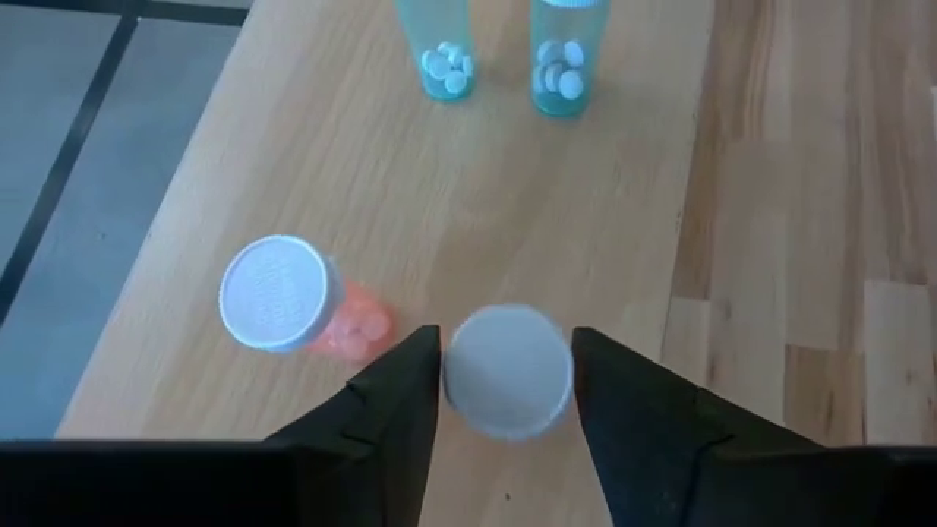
Prompt: What is the separation between the fingertips and the shelf board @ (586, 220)?
Response: ~74mm

Prompt: fingertips to the salmon bottle, full move in tool frame pls
Response: left by 55mm, up by 13mm, forward by 2mm

